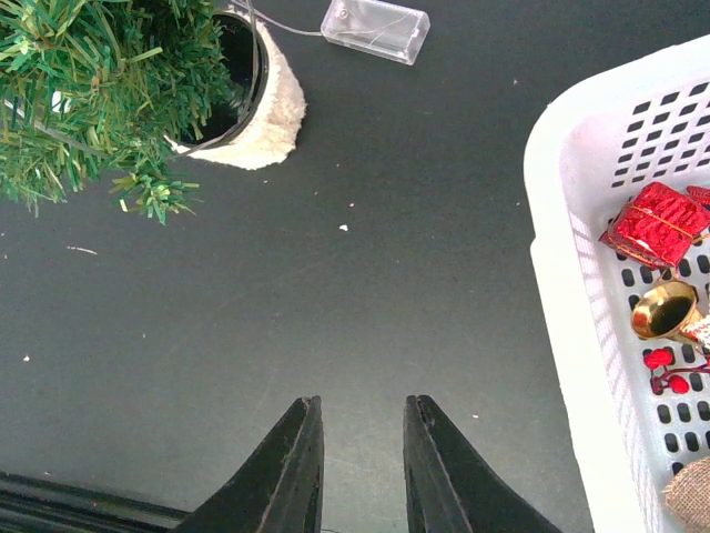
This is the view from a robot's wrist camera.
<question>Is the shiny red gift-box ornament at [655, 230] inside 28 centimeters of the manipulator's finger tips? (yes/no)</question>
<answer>Yes.</answer>
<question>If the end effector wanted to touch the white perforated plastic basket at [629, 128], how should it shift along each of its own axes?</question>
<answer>Right: 12.2 centimeters; up: 4.3 centimeters; forward: 13.5 centimeters.</answer>
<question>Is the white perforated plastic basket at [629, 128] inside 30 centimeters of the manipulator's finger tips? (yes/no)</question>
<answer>Yes.</answer>
